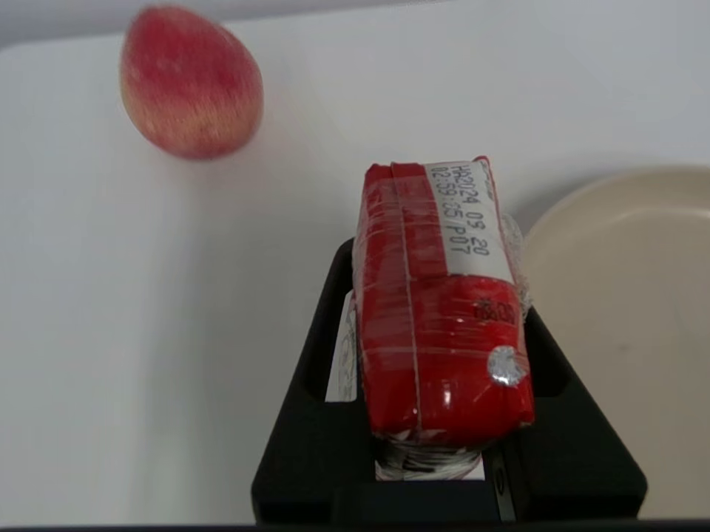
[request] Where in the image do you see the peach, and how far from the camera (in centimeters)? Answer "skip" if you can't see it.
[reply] <191, 81>, 24.5 cm
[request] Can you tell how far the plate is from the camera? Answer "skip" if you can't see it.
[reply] 22.1 cm.
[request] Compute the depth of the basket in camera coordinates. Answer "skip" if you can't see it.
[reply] skip
